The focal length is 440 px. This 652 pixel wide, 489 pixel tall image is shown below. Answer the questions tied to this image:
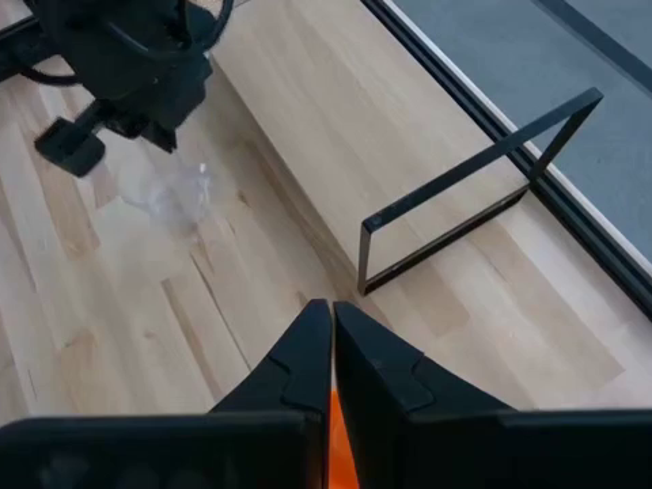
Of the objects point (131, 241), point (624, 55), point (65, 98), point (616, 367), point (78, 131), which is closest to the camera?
point (78, 131)

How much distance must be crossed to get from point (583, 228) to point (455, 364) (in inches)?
7.60

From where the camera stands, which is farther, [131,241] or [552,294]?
[131,241]

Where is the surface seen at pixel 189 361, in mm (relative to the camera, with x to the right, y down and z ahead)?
(-141, 121, 448)

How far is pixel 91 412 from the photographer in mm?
434

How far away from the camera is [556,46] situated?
1.630 m

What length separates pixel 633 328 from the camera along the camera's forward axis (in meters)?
0.439

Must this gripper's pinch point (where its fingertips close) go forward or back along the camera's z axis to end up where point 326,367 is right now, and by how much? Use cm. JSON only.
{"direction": "back", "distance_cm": 3.8}

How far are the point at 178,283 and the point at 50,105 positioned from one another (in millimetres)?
338

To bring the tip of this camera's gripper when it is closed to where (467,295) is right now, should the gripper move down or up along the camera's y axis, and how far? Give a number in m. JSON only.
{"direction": "down", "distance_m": 0.034}

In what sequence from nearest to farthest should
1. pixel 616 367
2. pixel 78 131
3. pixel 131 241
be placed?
pixel 78 131 → pixel 616 367 → pixel 131 241

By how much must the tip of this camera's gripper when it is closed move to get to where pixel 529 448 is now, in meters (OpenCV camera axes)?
(0.013, -0.001, -0.072)

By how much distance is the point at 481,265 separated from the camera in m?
0.471

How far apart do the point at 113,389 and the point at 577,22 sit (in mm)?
1930

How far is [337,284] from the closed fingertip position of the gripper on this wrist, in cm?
36.3

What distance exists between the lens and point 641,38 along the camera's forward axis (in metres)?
1.619

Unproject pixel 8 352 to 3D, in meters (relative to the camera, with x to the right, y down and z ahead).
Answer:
(-0.347, 0.118, 0.461)

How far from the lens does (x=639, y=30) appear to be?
163.3cm

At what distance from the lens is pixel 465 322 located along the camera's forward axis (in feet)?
1.478

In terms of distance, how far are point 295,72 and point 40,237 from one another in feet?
1.198

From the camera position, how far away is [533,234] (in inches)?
18.91

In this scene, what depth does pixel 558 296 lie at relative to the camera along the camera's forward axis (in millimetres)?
455

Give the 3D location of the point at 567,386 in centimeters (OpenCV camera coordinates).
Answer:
(22.3, 13.2, 42.4)

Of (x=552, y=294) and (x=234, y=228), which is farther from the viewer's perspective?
(x=234, y=228)

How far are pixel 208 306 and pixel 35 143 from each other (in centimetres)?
22.5

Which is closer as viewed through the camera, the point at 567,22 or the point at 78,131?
the point at 78,131

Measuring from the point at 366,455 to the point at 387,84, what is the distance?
484mm
